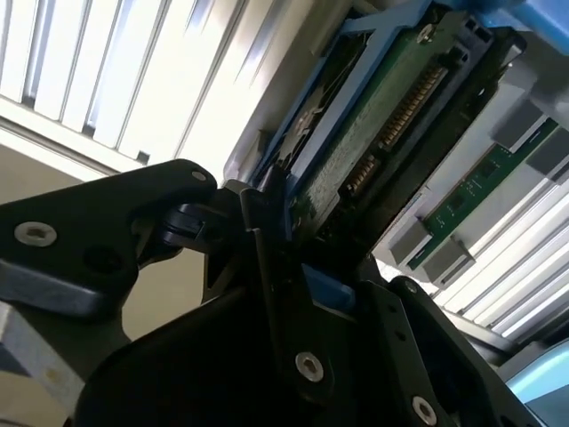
- Tell me the distance from the camera to the spot at pixel (493, 76). In inches, please.
- 3.5 inches
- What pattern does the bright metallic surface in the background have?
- Parallel ridges or slats
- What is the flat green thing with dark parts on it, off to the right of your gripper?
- A circuit board
- Which is at a greater distance from the camera, the spot at (382, 124) or the spot at pixel (132, 40)?
- the spot at pixel (132, 40)
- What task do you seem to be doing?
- Handling a computer hardware part
- From this vantage point, how far off is the spot at pixel (388, 112) in inches?
- 3.9 inches
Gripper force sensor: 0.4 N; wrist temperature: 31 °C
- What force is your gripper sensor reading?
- 0.4 N
